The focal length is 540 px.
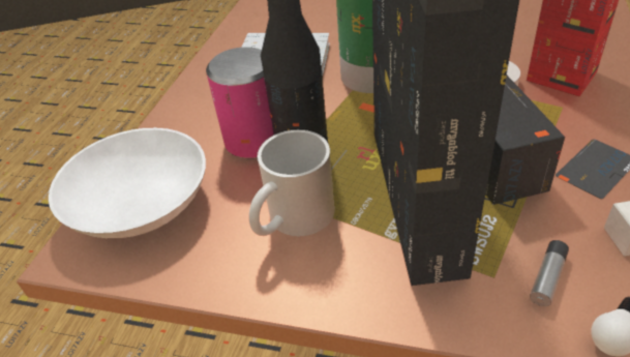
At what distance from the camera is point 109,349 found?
1.419 metres

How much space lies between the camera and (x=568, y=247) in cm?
49.1

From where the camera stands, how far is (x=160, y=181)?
0.619m

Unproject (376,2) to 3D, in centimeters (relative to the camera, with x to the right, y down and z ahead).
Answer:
(5.8, -16.7, 51.0)

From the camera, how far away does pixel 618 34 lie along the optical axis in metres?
0.779

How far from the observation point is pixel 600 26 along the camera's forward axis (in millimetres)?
610

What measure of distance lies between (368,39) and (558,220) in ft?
1.007

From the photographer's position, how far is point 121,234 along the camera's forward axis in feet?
1.715

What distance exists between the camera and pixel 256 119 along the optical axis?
60.0 cm

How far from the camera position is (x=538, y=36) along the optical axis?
66.4 centimetres

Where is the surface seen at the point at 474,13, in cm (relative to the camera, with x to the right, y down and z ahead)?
(9.3, -9.6, 31.3)

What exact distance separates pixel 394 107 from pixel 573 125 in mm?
294

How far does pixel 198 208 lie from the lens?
1.932 feet

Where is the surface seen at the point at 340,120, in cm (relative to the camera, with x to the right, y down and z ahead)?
(3.3, -7.3, 68.1)

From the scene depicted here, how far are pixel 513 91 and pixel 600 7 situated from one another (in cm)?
15.2
